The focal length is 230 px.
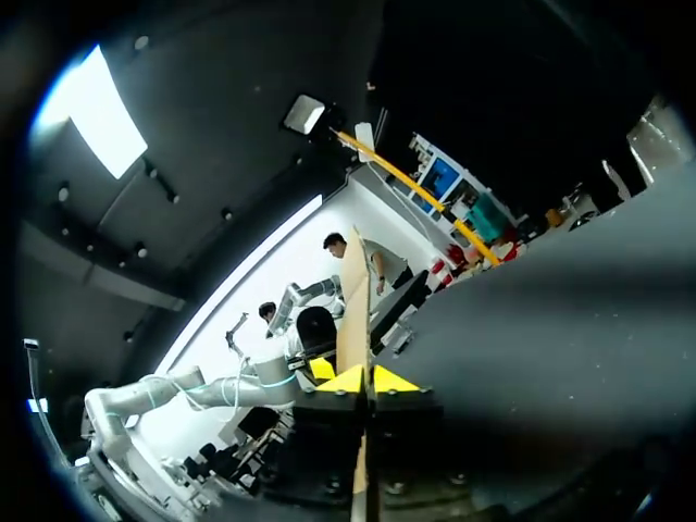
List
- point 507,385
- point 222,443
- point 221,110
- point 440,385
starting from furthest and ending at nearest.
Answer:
1. point 222,443
2. point 221,110
3. point 440,385
4. point 507,385

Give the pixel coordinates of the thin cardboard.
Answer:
[353,295]

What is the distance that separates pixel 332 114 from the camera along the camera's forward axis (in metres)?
0.966

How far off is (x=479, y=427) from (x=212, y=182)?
311.9 centimetres

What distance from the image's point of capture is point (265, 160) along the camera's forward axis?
264.2 centimetres

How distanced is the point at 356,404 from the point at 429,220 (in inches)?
144.66

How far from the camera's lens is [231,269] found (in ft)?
10.117

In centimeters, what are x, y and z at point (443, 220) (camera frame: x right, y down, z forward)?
(120.3, -89.2, 323.3)

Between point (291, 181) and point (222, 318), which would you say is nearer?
point (222, 318)

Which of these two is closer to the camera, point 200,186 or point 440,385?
point 440,385

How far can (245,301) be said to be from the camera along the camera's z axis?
9.989ft

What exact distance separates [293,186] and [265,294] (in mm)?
1812

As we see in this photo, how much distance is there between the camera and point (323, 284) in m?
1.565

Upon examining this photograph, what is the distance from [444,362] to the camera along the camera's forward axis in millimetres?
369

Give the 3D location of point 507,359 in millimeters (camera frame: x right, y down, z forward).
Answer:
(178, 100, 230)

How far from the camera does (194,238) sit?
8.286 ft

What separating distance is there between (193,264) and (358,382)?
3.802 m

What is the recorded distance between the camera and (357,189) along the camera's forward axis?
3.649 metres
